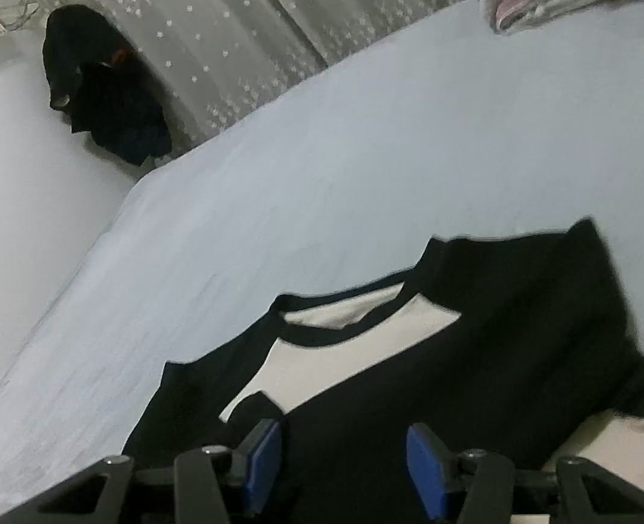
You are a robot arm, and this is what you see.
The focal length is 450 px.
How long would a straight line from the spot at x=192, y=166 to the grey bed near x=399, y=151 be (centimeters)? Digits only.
97
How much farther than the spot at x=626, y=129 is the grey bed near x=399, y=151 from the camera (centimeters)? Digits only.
21
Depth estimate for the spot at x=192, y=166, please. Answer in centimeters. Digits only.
134
